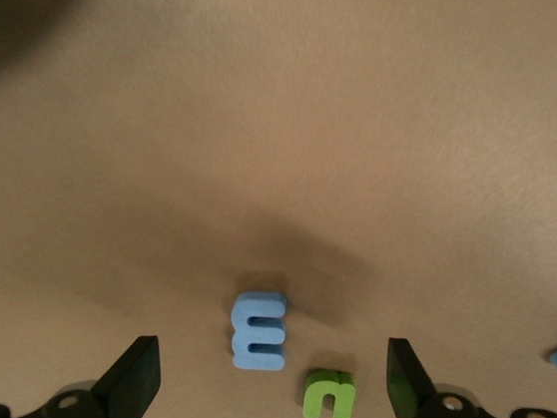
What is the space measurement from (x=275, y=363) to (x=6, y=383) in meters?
0.139

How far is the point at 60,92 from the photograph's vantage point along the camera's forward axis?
0.157 m

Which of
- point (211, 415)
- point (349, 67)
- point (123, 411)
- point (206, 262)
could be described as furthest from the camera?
point (211, 415)

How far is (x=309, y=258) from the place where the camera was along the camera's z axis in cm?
16.7

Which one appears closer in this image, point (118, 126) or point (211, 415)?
point (118, 126)

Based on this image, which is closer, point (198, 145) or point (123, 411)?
point (123, 411)

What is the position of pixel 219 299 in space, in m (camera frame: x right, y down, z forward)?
(-0.027, 0.041, 0.177)

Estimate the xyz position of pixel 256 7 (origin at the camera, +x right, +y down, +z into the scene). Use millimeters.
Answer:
(-8, -74, 143)

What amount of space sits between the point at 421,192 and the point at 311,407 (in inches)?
4.41

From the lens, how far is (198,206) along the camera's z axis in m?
0.165

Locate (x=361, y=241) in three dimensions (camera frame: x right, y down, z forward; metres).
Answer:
(0.036, 0.014, 0.163)

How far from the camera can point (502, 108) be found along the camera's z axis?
0.144 metres

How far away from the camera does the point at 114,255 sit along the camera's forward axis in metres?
0.175

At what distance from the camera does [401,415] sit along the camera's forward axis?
12.4cm

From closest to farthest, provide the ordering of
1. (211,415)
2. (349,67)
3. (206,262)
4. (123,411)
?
(123,411) → (349,67) → (206,262) → (211,415)

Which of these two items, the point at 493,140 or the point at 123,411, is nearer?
the point at 123,411

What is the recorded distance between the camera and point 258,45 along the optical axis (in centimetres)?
14.6

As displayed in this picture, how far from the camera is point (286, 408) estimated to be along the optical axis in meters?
0.190

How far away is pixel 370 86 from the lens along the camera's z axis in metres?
0.146

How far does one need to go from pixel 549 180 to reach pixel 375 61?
0.085m

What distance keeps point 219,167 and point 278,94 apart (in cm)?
3.8

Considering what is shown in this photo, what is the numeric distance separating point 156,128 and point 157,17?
0.041 m

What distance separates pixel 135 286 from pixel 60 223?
0.139 ft
